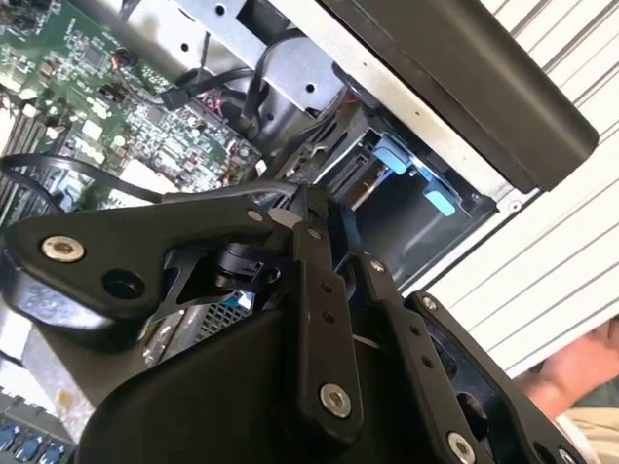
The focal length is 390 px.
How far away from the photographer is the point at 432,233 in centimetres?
21.5

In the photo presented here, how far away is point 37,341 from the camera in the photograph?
0.064m

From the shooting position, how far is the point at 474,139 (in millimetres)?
156

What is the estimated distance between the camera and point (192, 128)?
1.013 feet

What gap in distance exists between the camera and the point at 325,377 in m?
0.067

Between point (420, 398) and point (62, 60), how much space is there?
342 mm

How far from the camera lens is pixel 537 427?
8.3cm

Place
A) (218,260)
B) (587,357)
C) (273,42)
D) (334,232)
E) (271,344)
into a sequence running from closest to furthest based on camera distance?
1. (271,344)
2. (218,260)
3. (334,232)
4. (273,42)
5. (587,357)

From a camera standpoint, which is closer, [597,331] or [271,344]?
[271,344]

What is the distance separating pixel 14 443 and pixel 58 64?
1.040ft

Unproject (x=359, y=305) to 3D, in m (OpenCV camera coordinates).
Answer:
(0.014, 0.020, 0.107)

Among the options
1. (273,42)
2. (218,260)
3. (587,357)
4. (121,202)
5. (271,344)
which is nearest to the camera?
(271,344)

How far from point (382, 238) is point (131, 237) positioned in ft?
0.642

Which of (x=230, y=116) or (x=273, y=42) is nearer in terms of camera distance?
(x=273, y=42)

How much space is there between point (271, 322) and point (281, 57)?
17.0cm

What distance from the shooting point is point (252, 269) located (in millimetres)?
108

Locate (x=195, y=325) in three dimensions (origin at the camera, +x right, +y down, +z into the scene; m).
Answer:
(-0.075, 0.062, 0.254)

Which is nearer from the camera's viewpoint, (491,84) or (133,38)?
(491,84)

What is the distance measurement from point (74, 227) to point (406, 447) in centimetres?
7.4

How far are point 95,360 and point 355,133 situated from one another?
149mm

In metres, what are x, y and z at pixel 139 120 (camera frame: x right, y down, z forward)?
(-0.137, -0.090, 0.308)

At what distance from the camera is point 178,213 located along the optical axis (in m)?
0.093

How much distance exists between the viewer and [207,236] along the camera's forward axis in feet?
0.303
